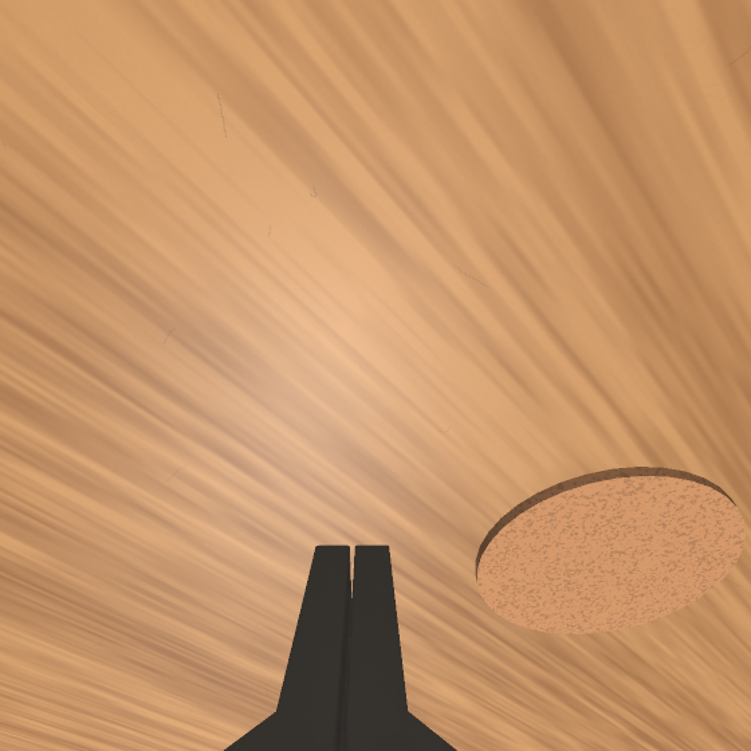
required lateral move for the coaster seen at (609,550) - Right
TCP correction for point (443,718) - Right by 1.5 inches; down by 7.6 inches
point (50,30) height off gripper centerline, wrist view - Up by 4.0 inches
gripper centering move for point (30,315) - Left by 3.3 inches; up by 1.6 inches
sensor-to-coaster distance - 8.3 inches
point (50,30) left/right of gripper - Left
